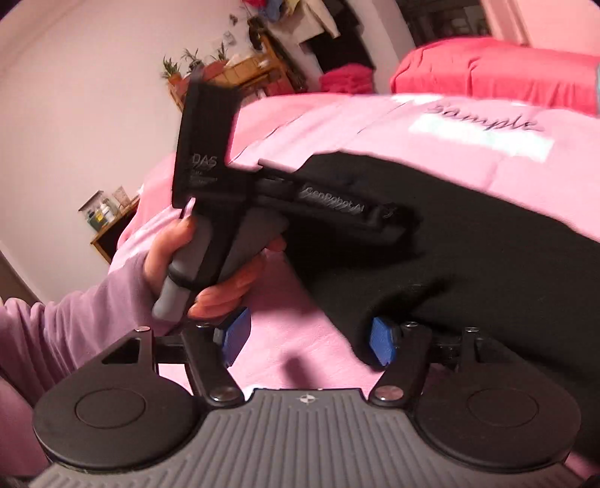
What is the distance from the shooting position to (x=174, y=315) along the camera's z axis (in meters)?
0.216

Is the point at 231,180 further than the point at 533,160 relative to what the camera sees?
No

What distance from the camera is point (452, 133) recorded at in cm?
29.8

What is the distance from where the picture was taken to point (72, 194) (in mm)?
1484

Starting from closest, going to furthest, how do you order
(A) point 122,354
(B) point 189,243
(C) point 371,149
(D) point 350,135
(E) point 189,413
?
1. (E) point 189,413
2. (A) point 122,354
3. (B) point 189,243
4. (C) point 371,149
5. (D) point 350,135

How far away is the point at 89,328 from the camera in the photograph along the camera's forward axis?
21.1cm

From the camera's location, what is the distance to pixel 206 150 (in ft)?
0.525

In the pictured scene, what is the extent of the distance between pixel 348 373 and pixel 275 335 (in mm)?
66

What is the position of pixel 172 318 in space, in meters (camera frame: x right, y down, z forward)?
(-0.116, 0.066, 0.217)

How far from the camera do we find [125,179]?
162.7 centimetres

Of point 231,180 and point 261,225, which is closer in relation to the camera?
point 231,180

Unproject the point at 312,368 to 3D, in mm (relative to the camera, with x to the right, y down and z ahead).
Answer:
(4, 78, 162)

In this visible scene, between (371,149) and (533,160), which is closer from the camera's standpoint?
(533,160)

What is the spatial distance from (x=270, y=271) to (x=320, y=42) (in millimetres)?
2121

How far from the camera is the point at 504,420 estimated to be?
0.127 feet

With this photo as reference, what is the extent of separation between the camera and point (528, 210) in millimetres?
162

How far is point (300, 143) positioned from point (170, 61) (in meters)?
1.665

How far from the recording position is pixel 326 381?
15.2 cm

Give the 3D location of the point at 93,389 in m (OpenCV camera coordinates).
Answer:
(-0.051, 0.035, 0.045)

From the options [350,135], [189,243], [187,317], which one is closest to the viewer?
[189,243]

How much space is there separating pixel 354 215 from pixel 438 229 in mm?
77

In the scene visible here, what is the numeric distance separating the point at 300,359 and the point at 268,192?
10.8cm

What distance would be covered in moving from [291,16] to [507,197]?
2.066m
